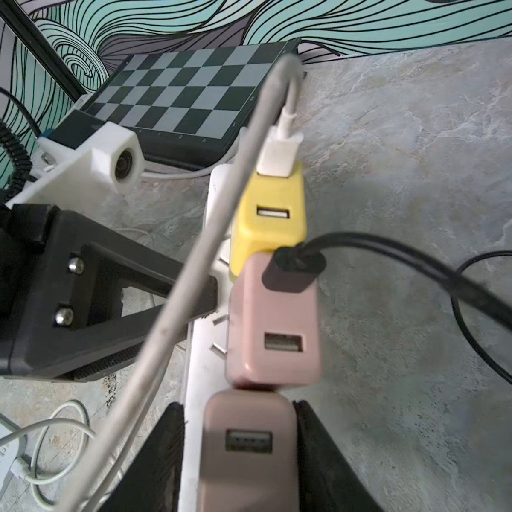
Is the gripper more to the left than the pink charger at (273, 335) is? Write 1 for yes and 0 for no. 1
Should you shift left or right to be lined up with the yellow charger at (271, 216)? right
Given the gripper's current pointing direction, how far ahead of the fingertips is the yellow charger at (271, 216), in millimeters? approximately 33 millimetres
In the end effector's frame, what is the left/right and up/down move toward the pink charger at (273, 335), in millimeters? right: 12 millimetres, up: 28 millimetres
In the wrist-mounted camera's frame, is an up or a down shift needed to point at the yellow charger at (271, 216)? up
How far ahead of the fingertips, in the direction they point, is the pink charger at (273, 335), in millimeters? approximately 6 millimetres
